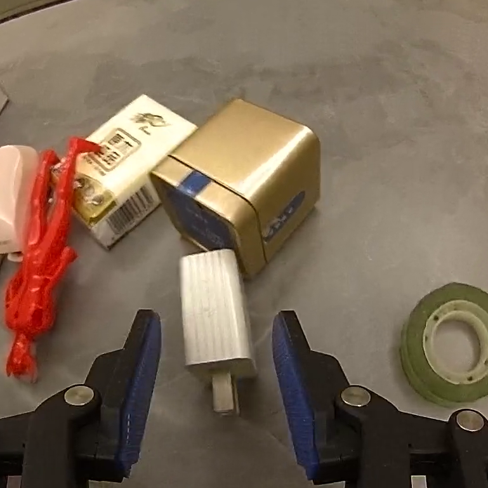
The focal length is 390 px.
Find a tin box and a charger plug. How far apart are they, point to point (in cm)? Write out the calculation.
Tin box: at (249, 174), depth ≈ 13.8 cm
Charger plug: at (218, 312), depth ≈ 13.0 cm
Offset across the image ≈ 4.8 cm
Depth offset = 13.8 - 13.0 = 0.8 cm
Total distance = sqrt(offset across the image^2 + depth offset^2) = sqrt(4.8^2 + 0.8^2) = 4.9 cm
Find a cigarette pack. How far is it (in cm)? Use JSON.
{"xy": [127, 174], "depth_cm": 18.1}
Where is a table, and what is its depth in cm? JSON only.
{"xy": [406, 105], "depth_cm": 20.7}
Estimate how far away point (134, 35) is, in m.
0.322
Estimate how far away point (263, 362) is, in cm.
14.5
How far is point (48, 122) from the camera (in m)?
0.271
